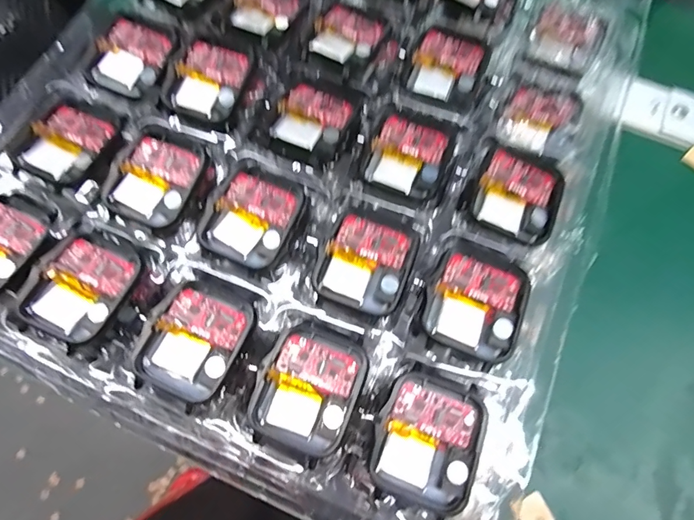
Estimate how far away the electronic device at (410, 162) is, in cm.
19.3
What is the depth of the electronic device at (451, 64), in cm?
21.0
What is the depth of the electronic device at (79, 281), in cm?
17.4
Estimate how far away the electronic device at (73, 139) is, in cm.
19.7
